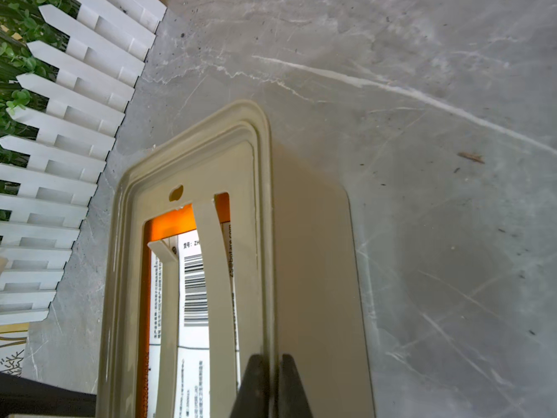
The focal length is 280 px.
[INFO] the spot at (314, 406) or the spot at (59, 154) farther away: the spot at (59, 154)
[INFO] the spot at (171, 53) or the spot at (118, 366) farther away: the spot at (171, 53)
[INFO] the spot at (208, 80) or the spot at (490, 21) farther away: the spot at (208, 80)
[INFO] 3D dist the spot at (208, 80) to the spot at (59, 154): 26cm
[INFO] the spot at (481, 117) depth value: 15cm
[INFO] the spot at (490, 21)–the spot at (481, 117) distance: 5cm
